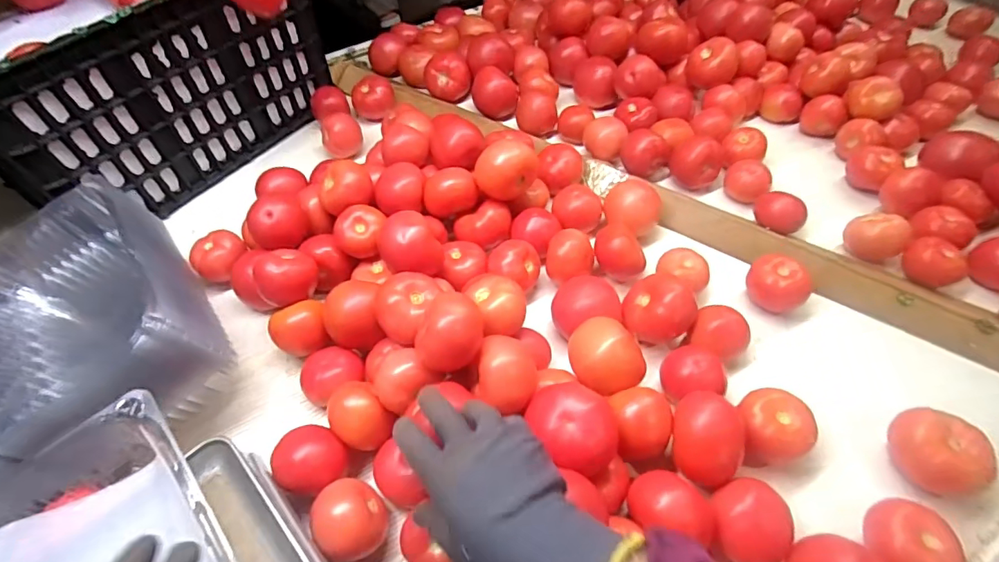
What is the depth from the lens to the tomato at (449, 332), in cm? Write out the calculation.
Opposite edges: (449, 292), (449, 373)
Real size across the view ≈ 7.5 cm
Apparent size = 373 − 292 = 81 px
Focal length ≈ 490 px
Distance = focal length × real size / apparent size = 490 × 7.5 / 81 = 45.4 cm
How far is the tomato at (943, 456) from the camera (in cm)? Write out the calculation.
Opposite edges: (888, 451), (994, 451)
Real size across the view ≈ 10.3 cm
Apparent size = 994 − 888 = 106 px
Distance = focal length × real size / apparent size = 490 × 10.3 / 106 = 47.6 cm
